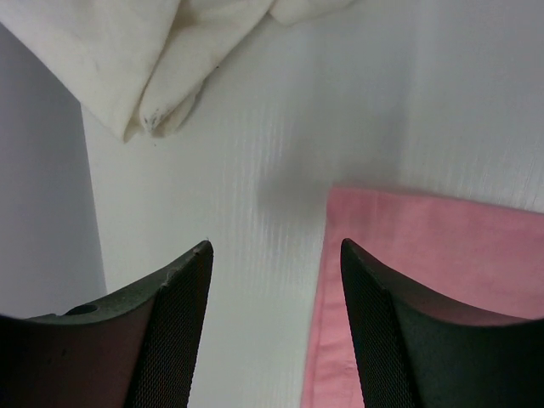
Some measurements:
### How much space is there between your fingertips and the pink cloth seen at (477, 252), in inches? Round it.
4 inches

